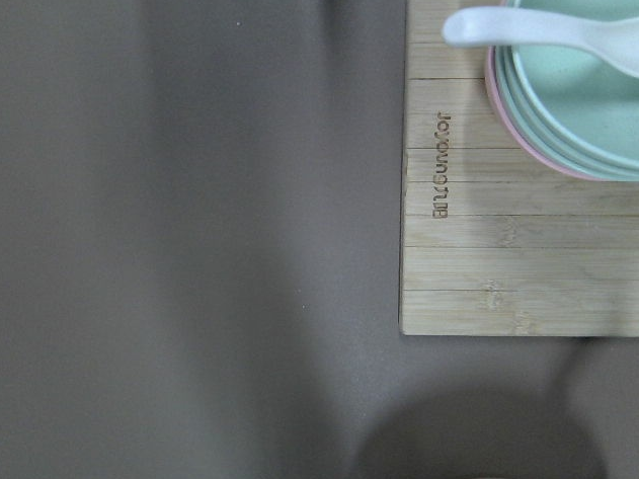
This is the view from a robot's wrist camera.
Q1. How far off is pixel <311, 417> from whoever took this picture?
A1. approximately 36.1 centimeters

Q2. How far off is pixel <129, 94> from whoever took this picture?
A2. approximately 33.1 centimeters

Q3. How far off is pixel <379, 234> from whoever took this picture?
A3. approximately 33.8 centimeters

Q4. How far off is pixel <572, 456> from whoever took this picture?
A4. approximately 35.7 centimeters

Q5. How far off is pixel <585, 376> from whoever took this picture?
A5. approximately 34.7 centimeters

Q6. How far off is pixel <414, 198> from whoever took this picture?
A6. approximately 32.2 centimeters

